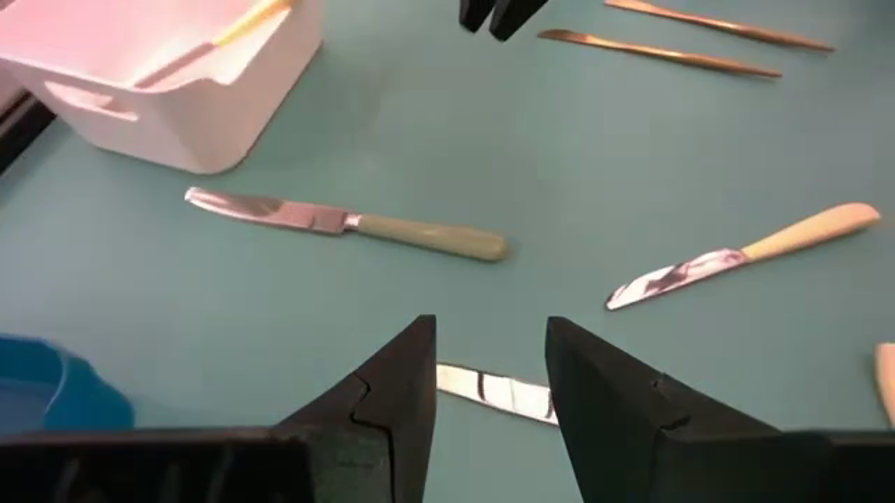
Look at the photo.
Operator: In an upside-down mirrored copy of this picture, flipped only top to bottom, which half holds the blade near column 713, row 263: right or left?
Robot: Right.
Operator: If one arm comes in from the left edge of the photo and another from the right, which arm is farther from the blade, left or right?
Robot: Left.
